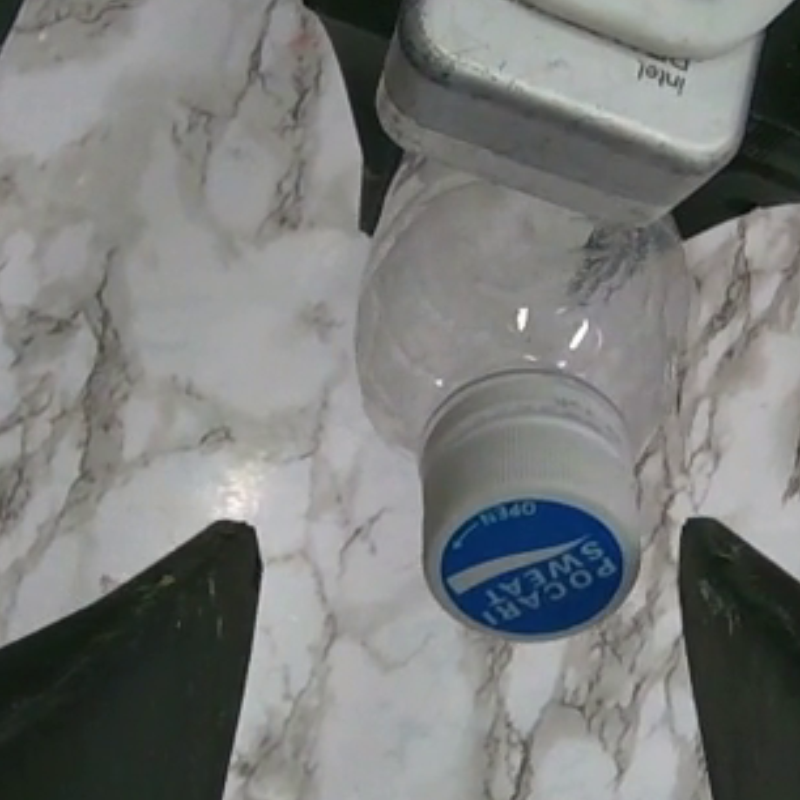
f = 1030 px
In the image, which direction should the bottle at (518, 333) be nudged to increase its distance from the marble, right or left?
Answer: Right.
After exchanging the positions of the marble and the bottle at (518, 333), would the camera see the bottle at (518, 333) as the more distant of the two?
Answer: Yes.
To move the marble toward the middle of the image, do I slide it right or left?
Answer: Right.
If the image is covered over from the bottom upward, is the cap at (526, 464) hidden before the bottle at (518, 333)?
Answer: Yes.
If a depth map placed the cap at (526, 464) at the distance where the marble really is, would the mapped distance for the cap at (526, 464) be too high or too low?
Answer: Too high.
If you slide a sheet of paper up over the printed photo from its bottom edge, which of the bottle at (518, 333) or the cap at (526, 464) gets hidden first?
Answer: The cap.
